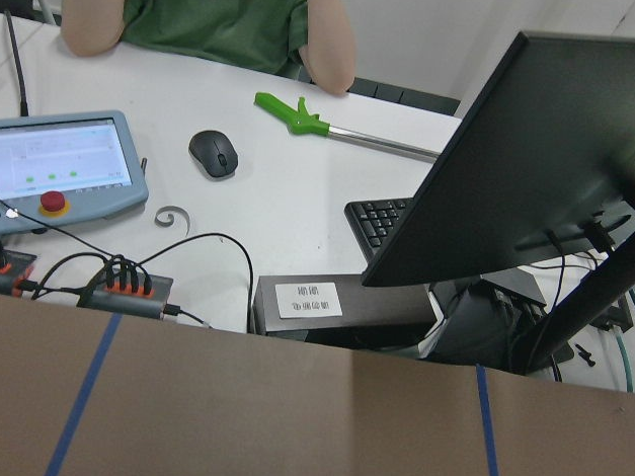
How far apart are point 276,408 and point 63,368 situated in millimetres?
198

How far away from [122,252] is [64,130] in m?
0.232

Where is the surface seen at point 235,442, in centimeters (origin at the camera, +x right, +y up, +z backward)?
(-7.3, -18.3, -42.0)

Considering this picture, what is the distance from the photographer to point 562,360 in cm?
63.6

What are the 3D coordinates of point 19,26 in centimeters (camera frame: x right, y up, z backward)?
(-54.3, 38.6, -84.9)

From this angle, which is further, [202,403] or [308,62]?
[308,62]

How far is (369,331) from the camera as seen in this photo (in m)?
0.547

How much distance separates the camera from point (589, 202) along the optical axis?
0.508 meters

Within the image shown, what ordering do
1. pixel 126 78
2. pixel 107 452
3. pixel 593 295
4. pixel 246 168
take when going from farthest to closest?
pixel 126 78 → pixel 246 168 → pixel 593 295 → pixel 107 452

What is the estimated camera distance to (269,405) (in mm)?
445

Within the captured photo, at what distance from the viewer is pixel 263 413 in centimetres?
43.9

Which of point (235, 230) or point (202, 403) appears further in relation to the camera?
point (235, 230)

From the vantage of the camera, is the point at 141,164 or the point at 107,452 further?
the point at 141,164

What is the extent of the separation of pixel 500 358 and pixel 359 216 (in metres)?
0.280

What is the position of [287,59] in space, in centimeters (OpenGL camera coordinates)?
(-6.0, 35.3, -92.3)

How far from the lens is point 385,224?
0.721m

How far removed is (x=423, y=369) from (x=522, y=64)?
0.319 m

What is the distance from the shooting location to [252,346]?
18.71 inches

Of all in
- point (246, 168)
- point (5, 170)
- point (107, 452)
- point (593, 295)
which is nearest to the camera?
point (107, 452)

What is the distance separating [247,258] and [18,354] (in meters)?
0.286

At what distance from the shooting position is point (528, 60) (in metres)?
0.309

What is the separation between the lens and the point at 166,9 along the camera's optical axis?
83.6 cm

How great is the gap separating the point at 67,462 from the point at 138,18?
74.3cm
